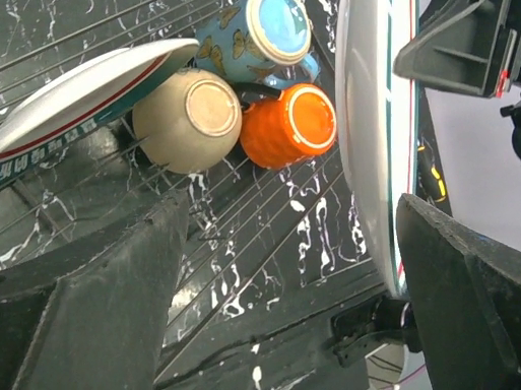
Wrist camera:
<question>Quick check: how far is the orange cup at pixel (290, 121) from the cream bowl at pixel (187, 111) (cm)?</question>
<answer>11.0 cm</answer>
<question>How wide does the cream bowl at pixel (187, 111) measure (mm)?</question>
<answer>109 mm</answer>
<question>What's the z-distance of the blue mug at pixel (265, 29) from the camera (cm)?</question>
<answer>42.8 cm</answer>
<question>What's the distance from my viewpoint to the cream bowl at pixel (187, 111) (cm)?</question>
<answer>41.7 cm</answer>
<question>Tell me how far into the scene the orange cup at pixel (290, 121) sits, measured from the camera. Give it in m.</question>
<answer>0.468 m</answer>
